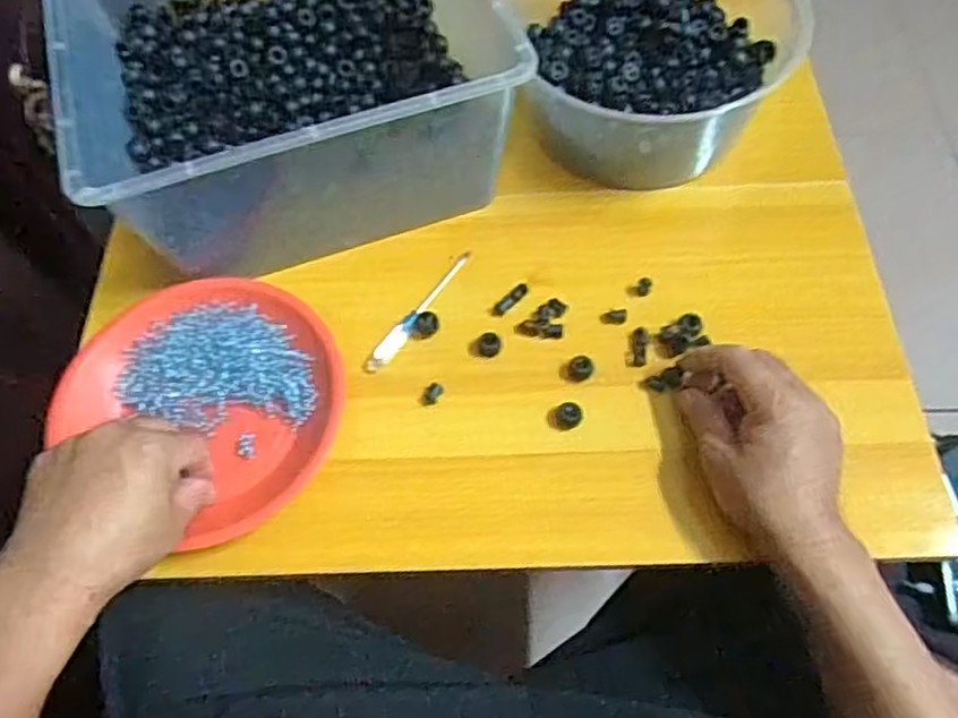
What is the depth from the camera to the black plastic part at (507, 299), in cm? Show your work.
Edges: (492, 315), (527, 284)
Actual size across the line of sight ≈ 3.5 cm
Apparent size = √((527 − 492)² + (315 − 284)²) = 47 px
Focal length ≈ 730 px
Depth = focal length × actual size ÷ apparent size = 730 × 3.5 ÷ 47 = 54.4 cm
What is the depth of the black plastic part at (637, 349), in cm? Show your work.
Edges: (639, 327), (639, 367)
Actual size across the line of sight ≈ 2.8 cm
Apparent size = 367 − 327 = 40 px
Depth = focal length × actual size ÷ apparent size = 730 × 2.8 ÷ 40 = 51.1 cm
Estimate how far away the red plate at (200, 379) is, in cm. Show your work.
Edges: (337, 346), (176, 551)
Actual size across the line of sight ≈ 18.1 cm
Apparent size = √((337 − 176)² + (551 − 346)²) = 261 px
Depth = focal length × actual size ÷ apparent size = 730 × 18.1 ÷ 261 = 50.6 cm
